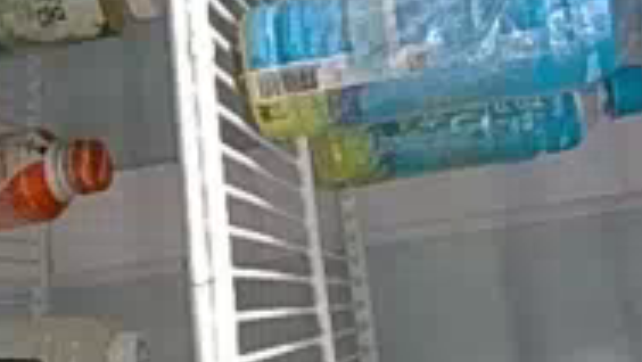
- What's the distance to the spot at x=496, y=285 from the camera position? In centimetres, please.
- 59.4 centimetres
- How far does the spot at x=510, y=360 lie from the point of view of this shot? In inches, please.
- 23.0 inches
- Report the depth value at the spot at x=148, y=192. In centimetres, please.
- 64.3 centimetres
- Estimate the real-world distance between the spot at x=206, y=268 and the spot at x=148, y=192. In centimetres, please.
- 38.7 centimetres
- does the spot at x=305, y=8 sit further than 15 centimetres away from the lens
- yes
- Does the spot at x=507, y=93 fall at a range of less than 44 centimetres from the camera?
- yes
